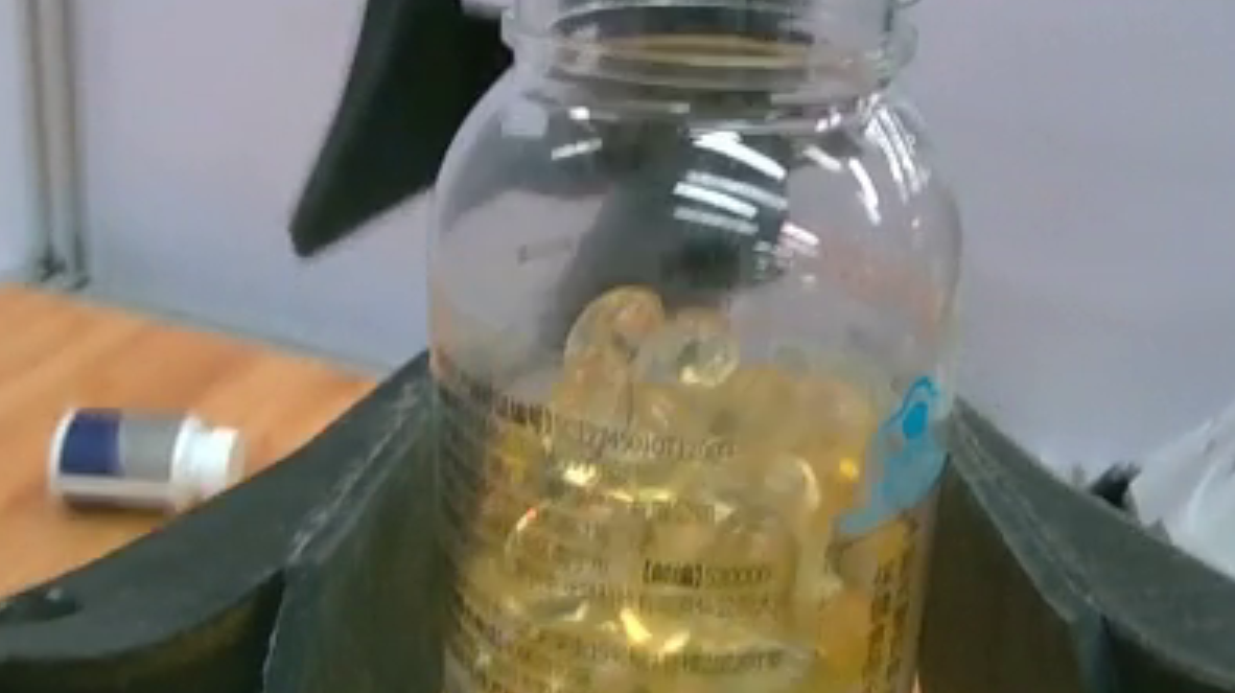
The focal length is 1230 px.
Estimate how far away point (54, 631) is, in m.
0.065
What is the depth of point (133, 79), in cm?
86.9
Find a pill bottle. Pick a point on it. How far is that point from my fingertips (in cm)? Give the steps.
Where the fingertips would meet: at (690, 395), depth: about 14.9 cm
Pill bottle: at (700, 246), depth: about 10.0 cm
Ahead = object depth - fingertip depth = 10.0 - 14.9 = -4.9 cm
Right of the fingertips: about 0.1 cm
Down from the fingertips: about -1.8 cm
Straight-line distance = sqrt(ahead^2 + right^2 + down^2) = sqrt((-4.9)^2 + 0.1^2 + (-1.8)^2) = 5.2 cm
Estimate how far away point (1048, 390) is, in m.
0.796
